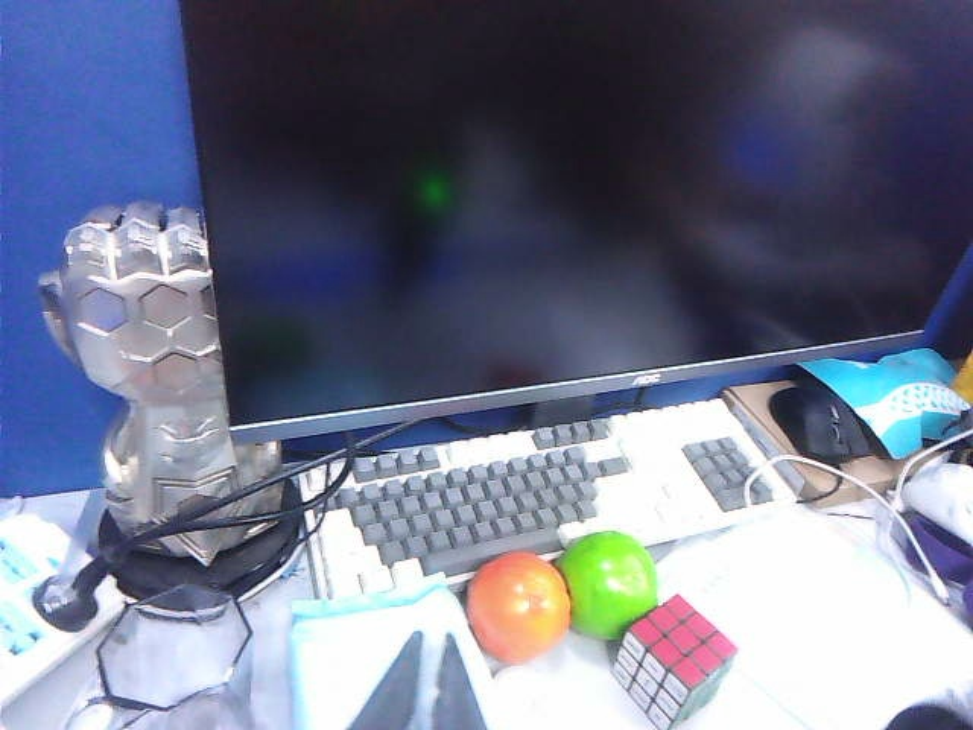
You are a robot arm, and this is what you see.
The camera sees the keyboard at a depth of 60.1 cm.
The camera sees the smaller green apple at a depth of 50.3 cm.
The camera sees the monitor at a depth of 41.4 cm.
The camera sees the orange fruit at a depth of 48.0 cm.
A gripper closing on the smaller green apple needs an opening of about 6.6 cm.
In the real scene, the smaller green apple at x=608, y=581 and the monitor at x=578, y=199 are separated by 27.4 cm, point to point.
